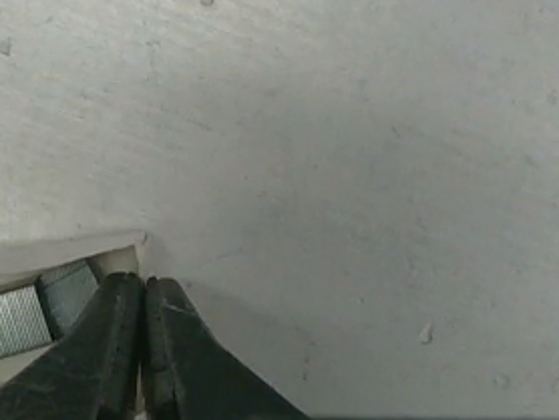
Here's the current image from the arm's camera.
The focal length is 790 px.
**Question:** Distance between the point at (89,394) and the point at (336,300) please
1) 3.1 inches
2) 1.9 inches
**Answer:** 1) 3.1 inches

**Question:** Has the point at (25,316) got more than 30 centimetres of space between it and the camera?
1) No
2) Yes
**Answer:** 1) No

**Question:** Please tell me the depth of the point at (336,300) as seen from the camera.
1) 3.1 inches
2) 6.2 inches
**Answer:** 2) 6.2 inches

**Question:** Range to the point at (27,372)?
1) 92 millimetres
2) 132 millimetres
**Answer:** 1) 92 millimetres

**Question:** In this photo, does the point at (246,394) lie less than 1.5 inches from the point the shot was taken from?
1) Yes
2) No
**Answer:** 2) No

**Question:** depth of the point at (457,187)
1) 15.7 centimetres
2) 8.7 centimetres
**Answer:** 1) 15.7 centimetres

